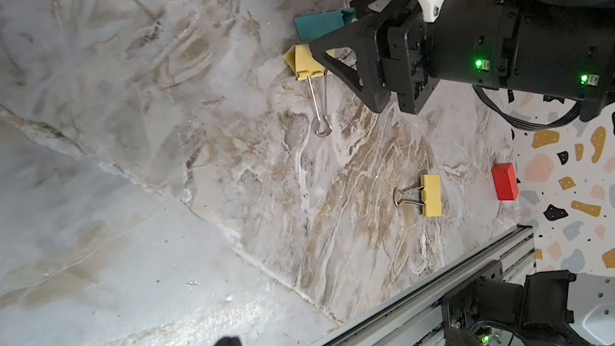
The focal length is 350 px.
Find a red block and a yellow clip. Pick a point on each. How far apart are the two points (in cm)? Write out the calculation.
Red block: pixel (505, 182), depth ≈ 62.6 cm
Yellow clip: pixel (298, 57), depth ≈ 29.8 cm
Offset in the image plane ≈ 35.2 cm
Depth offset = 62.6 - 29.8 = 32.8 cm
Straight-line distance = sqrt(offset in the image plane^2 + depth offset^2) = sqrt(35.2^2 + 32.8^2) = 48.1 cm
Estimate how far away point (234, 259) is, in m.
0.261
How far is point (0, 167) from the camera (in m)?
0.174
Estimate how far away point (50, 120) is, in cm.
18.9
